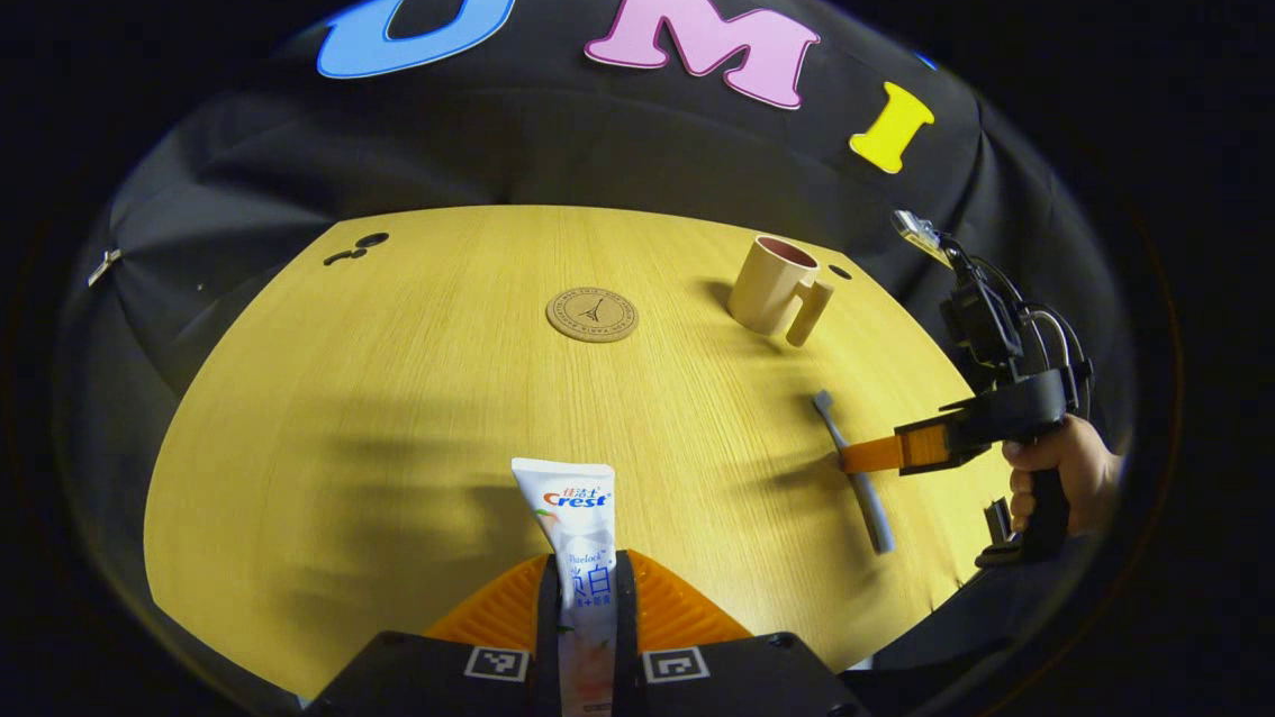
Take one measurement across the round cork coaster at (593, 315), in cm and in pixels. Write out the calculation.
Actual size ~ 9.1 cm
Edges: (546, 315), (638, 315)
Size in pixels = 638 - 546 = 92 px
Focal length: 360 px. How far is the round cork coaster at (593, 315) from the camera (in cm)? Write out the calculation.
Distance from the camera = focal length * actual size / size in pixels = 360 * 9.1 / 92 = 35.6 cm
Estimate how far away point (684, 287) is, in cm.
40.9
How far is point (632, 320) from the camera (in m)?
0.346
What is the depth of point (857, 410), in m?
0.309
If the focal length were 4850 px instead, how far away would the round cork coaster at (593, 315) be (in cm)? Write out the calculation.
Distance from the camera = focal length * actual size / size in pixels = 4850 * 9.1 / 92 = 479.7 cm
